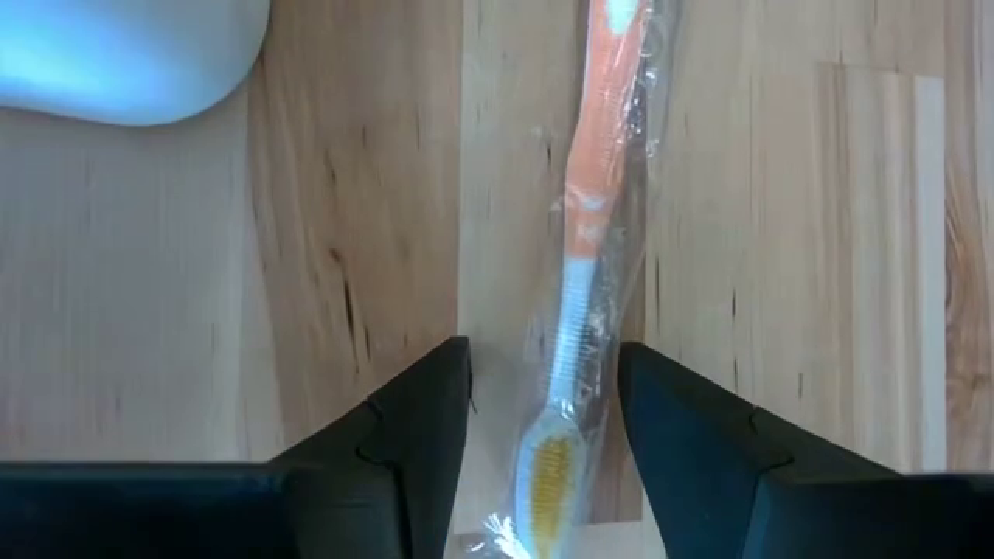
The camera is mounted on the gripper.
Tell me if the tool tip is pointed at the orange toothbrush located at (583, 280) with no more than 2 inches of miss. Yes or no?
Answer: yes
